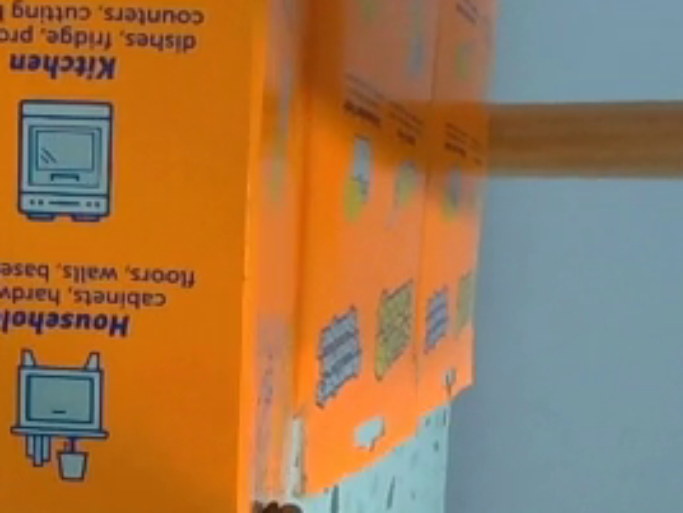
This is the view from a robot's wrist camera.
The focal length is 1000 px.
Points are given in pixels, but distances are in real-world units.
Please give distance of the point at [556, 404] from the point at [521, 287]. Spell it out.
nine centimetres
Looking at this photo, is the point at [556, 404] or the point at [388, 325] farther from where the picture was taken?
the point at [556, 404]
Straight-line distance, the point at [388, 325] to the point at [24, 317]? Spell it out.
seventeen centimetres
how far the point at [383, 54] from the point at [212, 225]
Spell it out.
fifteen centimetres
